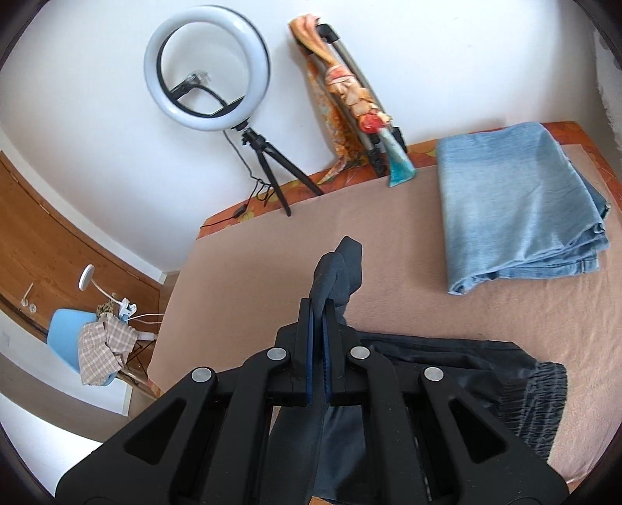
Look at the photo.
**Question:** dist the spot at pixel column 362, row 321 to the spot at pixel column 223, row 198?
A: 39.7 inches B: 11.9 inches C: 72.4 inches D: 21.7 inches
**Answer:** D

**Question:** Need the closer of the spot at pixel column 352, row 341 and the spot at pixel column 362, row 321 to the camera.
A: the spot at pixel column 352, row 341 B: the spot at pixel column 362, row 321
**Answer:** A

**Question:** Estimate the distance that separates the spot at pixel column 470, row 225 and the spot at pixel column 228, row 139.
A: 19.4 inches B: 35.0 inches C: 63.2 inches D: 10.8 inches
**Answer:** A

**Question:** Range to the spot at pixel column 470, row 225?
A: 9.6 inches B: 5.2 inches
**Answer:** A

